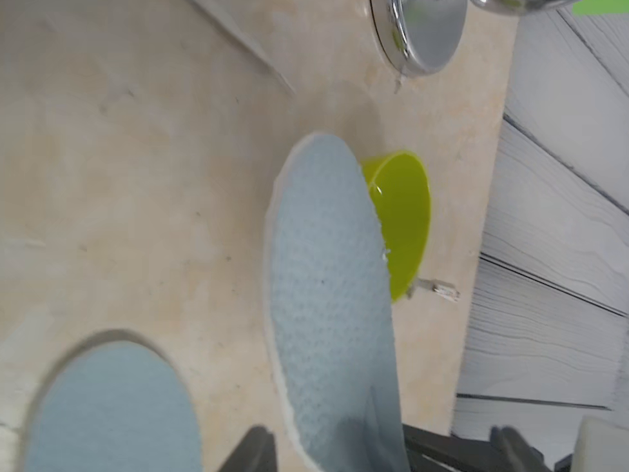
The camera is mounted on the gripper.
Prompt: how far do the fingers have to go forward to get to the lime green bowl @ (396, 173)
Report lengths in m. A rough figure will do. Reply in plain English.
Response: The approach depth from the fingertips to the lime green bowl @ (396, 173) is about 0.26m.

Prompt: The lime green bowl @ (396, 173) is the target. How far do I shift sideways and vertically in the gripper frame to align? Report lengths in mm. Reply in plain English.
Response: The in-plane displacement from the gripper axis to the lime green bowl @ (396, 173) amounts to 25mm right and 60mm down.

